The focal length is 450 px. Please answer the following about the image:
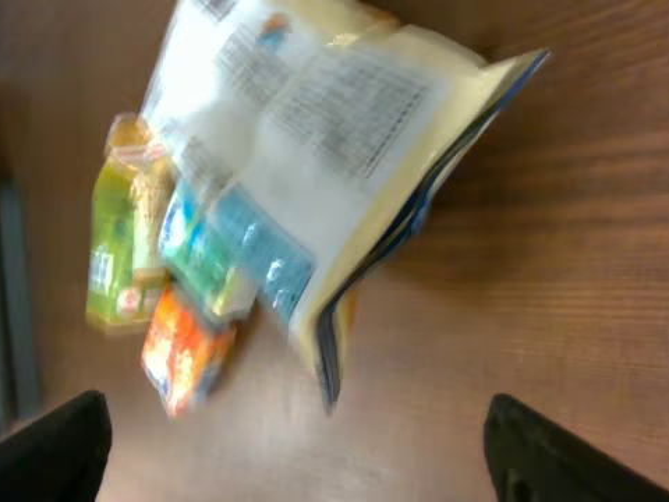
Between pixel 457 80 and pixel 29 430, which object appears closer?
pixel 29 430

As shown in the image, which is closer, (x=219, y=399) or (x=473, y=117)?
(x=473, y=117)

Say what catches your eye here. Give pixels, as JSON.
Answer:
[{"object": "snack bag", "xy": [314, 140]}]

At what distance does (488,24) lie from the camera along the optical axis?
173mm

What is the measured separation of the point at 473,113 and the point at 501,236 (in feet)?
0.19

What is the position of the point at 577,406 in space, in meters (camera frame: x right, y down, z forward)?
(0.084, 0.054, 0.164)

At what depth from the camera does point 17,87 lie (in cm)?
54.7

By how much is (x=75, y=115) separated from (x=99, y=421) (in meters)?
0.44

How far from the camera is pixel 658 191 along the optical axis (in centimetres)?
14.6

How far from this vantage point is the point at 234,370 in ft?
0.94

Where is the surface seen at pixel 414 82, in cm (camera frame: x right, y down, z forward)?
(2.5, -5.4, 14.7)

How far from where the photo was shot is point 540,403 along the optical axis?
171 mm

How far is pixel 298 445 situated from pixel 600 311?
0.17 metres

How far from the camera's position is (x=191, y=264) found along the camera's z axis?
0.25m

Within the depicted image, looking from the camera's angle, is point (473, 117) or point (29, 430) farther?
point (473, 117)

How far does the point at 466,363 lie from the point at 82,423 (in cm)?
14.8

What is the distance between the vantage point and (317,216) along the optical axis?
160 millimetres

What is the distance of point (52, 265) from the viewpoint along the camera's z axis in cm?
50.0
